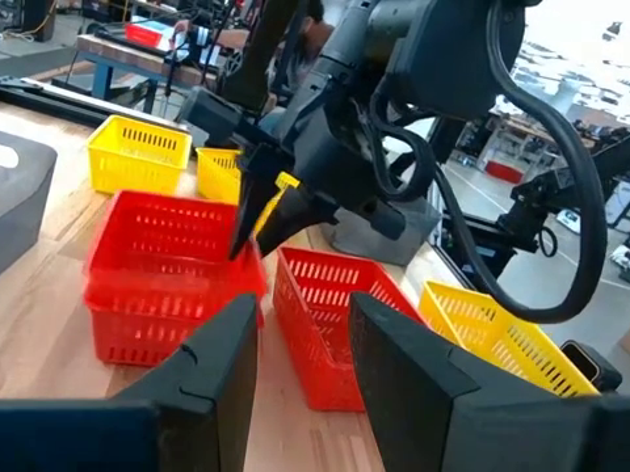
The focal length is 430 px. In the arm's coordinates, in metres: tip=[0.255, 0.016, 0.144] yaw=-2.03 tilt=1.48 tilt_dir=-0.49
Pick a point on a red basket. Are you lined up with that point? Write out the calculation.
Red basket: pixel (320, 275)
Where the gripper would land if lowered straight down: below the picture
Error right in the picture: about 0.083 m
Error up in the picture: about 0.271 m
Picture right, in the arm's axes = (cos(yaw), sin(yaw)) = (cos(-2.03), sin(-2.03)) = (-0.443, -0.896)
Picture up, in the arm's axes = (-sin(yaw), cos(yaw)) = (0.896, -0.443)
Move = error right * picture right + error up * picture up = 0.083 * (-0.443, -0.896) + 0.271 * (0.896, -0.443) = (0.206, -0.194) m
Target = tip + move = (0.255, 0.016) + (0.206, -0.194) = (0.461, -0.178) m
Length of the move = sqrt(0.206^2 + (-0.194)^2) = 0.283 m
Lined up (within 0.02 m)? 0.283 >= 0.02, so no
